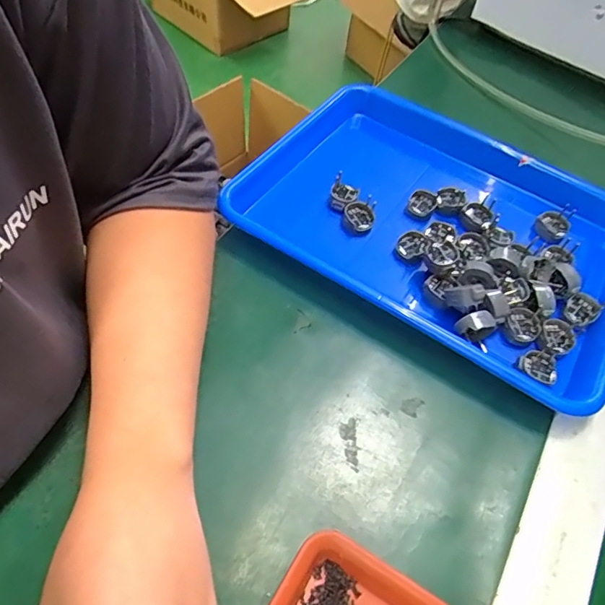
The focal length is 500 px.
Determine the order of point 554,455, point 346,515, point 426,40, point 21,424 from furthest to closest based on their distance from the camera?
point 426,40 → point 554,455 → point 346,515 → point 21,424

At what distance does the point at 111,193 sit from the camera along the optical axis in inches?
12.74

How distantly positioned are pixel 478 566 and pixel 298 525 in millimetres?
109

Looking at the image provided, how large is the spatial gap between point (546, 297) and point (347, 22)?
217.6 centimetres

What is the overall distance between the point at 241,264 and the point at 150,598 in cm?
25.6

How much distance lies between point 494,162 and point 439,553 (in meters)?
0.38

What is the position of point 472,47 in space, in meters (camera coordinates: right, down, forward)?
(0.255, -0.383, 0.753)

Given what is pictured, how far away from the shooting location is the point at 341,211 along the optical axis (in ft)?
1.48

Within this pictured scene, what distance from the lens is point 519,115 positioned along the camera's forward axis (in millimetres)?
586

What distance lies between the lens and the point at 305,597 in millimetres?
280

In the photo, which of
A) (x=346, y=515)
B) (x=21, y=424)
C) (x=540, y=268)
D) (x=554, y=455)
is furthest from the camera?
(x=540, y=268)

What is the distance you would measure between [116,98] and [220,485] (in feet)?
0.77

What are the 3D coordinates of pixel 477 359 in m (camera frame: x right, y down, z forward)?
(0.124, 0.040, 0.356)

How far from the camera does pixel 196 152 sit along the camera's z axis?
357 mm

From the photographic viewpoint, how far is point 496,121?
643mm

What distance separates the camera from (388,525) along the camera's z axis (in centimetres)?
30.8

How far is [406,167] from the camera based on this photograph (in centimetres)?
54.7

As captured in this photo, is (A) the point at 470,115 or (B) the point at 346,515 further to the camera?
(A) the point at 470,115

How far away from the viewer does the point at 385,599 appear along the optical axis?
28.1 centimetres

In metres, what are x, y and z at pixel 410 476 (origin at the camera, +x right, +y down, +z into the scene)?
(0.070, 0.113, 0.328)

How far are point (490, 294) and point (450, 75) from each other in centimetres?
40.0

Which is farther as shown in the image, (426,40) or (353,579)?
(426,40)
